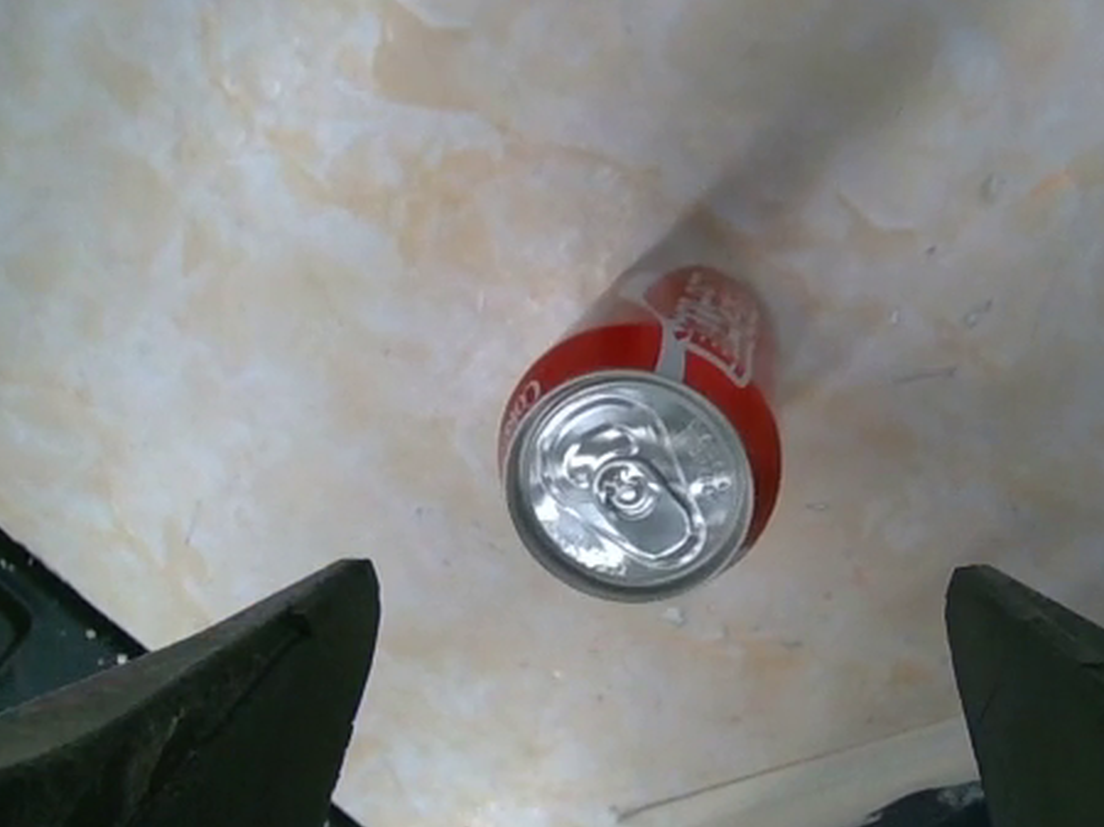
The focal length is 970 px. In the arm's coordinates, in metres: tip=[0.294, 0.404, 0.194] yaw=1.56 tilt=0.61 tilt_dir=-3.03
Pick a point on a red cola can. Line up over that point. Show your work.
Red cola can: pixel (641, 435)
Going straight down, the gripper lands at: (687, 459)
Error right in the image ≈ -0.010 m
Error up in the image ≈ 0.005 m
Image right, in the arm's axes = (cos(yaw), sin(yaw)) = (cos(1.56), sin(1.56)) = (0.011, 1.000)
Image up, in the arm's axes = (-sin(yaw), cos(yaw)) = (-1.000, 0.011)
Move = error right × image right + error up × image up = -0.010 × (0.011, 1.000) + 0.005 × (-1.000, 0.011) = (-0.005, -0.010) m
Goal = tip + move = (0.294, 0.404) + (-0.005, -0.010) = (0.289, 0.394) m
Distance to move = √((-0.005)² + (-0.010)²) = 0.011 m
Lined up before moving (within 0.02 m)? 0.011 < 0.02, so yes
